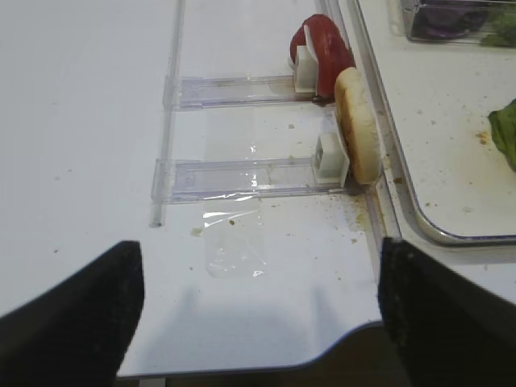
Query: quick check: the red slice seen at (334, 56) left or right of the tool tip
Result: Right
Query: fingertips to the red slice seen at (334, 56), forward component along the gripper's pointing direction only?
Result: 9.5 inches
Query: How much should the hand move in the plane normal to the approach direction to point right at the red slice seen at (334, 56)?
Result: Right by 2.5 inches and up by 1.6 inches
